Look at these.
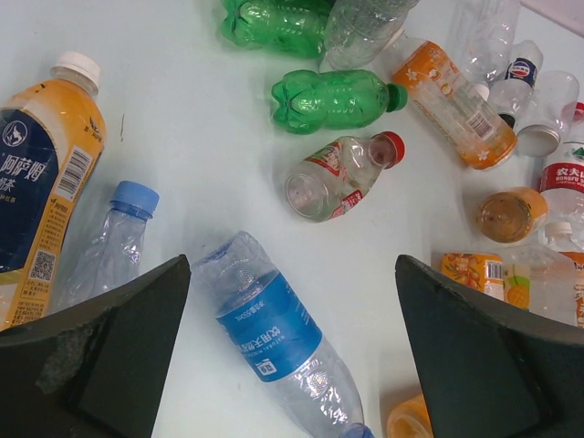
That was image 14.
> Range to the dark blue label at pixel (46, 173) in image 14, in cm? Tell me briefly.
Approximately 22.4 cm.
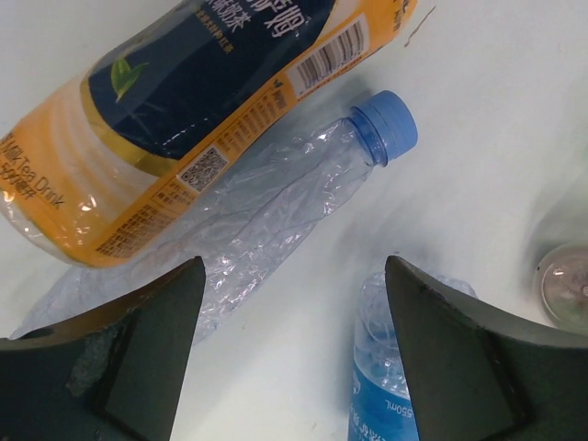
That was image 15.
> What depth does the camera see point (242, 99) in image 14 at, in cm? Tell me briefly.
Around 36.1 cm.
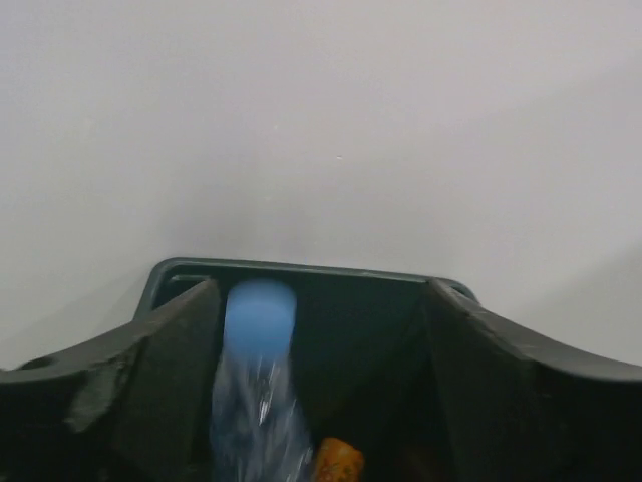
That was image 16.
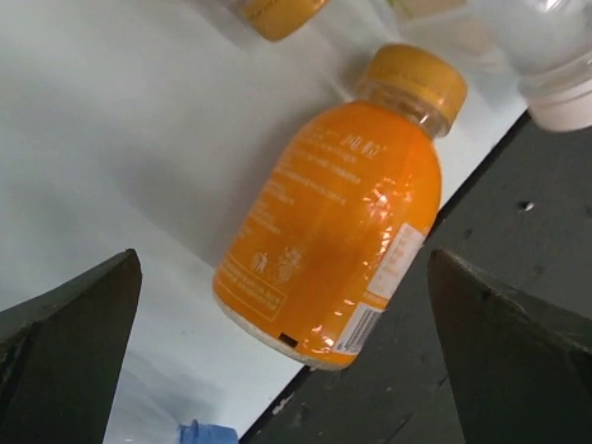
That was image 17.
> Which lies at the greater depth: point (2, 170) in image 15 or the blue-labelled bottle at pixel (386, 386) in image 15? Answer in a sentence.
The blue-labelled bottle at pixel (386, 386) in image 15, it's more distant.
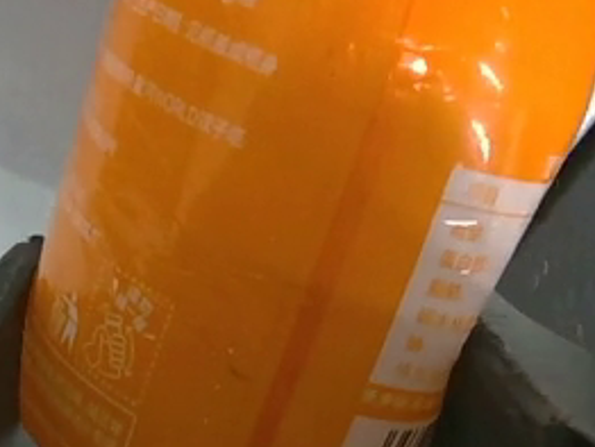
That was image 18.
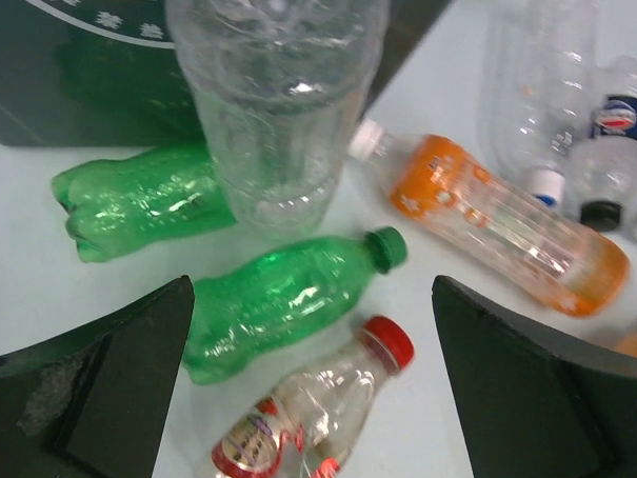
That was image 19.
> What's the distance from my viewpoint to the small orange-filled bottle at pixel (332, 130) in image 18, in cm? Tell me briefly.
9.0 cm or so.
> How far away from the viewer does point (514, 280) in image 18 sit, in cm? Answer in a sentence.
I'd estimate 18.9 cm.
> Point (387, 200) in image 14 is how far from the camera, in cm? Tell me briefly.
41.5 cm or so.
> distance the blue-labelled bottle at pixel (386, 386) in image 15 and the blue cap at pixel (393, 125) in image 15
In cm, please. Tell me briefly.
approx 12.1 cm
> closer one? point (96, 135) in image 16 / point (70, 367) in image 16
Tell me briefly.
Point (70, 367) in image 16.
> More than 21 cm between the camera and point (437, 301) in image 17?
nope
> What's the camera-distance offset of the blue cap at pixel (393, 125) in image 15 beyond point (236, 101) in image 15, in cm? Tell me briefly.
Roughly 3.8 cm.
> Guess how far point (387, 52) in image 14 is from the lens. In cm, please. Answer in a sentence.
It's roughly 44.0 cm from the lens.
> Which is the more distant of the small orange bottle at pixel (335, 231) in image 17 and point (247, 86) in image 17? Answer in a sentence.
The more distant is point (247, 86) in image 17.
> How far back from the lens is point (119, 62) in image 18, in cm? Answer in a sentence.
I'd say 10.1 cm.
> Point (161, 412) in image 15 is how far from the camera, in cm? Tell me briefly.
Roughly 10.5 cm from the viewpoint.
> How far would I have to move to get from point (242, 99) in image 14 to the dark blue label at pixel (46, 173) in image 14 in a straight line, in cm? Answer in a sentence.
The distance is about 19.6 cm.
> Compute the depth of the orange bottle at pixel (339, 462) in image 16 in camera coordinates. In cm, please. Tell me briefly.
About 53.8 cm.
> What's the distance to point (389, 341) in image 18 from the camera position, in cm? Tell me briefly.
10.0 cm.
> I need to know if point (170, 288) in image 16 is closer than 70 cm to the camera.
yep
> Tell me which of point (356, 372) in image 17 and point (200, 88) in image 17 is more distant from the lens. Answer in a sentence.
Point (356, 372) in image 17 is farther.
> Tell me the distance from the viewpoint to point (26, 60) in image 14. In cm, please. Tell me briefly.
Maybe 28.4 cm.
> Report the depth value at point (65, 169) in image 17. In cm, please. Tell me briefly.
Estimated at 20.1 cm.
